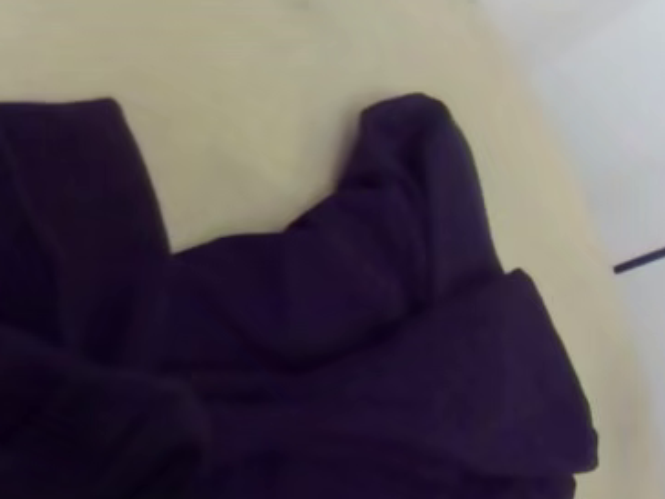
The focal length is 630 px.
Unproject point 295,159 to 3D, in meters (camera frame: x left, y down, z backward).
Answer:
(0.020, -0.051, -0.362)

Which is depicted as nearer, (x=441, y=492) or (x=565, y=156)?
(x=441, y=492)

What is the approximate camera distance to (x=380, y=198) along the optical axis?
34.5 centimetres

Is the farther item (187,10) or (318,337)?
(187,10)

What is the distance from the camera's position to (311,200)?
0.358m

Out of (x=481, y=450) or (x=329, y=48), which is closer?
(x=481, y=450)

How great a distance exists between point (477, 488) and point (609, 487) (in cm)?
30.0

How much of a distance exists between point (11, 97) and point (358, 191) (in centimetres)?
18.6

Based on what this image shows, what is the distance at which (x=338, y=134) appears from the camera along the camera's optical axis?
1.301 ft

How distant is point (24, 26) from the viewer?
0.280 metres

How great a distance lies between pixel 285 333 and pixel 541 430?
164 millimetres

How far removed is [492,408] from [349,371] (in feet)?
0.309

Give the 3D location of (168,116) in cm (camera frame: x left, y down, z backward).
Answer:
(8.1, -7.0, -31.5)

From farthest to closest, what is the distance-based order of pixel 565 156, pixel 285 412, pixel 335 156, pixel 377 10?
1. pixel 565 156
2. pixel 377 10
3. pixel 335 156
4. pixel 285 412

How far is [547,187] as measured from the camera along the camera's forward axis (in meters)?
0.575

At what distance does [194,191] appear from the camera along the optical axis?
30.8cm

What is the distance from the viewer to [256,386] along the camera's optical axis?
0.241 m

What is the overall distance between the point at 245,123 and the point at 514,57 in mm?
413

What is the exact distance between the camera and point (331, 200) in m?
0.340

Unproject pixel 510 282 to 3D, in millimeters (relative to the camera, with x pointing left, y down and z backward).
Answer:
(-107, 16, -364)

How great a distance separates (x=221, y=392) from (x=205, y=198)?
112mm

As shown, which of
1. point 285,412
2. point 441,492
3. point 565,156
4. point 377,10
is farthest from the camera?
point 565,156

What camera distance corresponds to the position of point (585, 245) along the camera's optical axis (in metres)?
0.594
